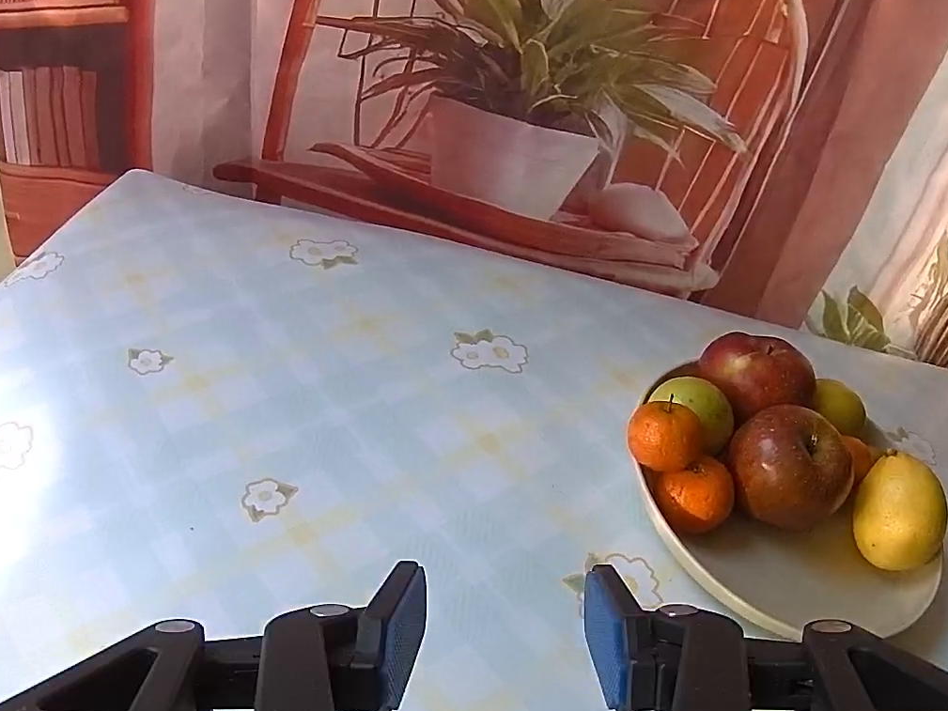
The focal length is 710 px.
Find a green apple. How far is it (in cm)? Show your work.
Location: (710, 407)
Opposite edges: (668, 380), (730, 436)
Size in the image = √((730 − 668)² + (436 − 380)²) = 84 px
Real size ≈ 4.3 cm
Depth = focal length × real size / size in the image = 710 × 4.3 / 84 = 36.3 cm
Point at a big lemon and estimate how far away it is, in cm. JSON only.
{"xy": [898, 504], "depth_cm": 32.3}
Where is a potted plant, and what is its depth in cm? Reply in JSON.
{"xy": [538, 71], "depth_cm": 50.5}
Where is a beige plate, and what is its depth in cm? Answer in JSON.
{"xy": [784, 580], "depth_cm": 32.9}
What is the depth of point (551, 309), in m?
0.46
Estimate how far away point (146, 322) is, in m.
0.37
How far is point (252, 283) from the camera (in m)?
0.41
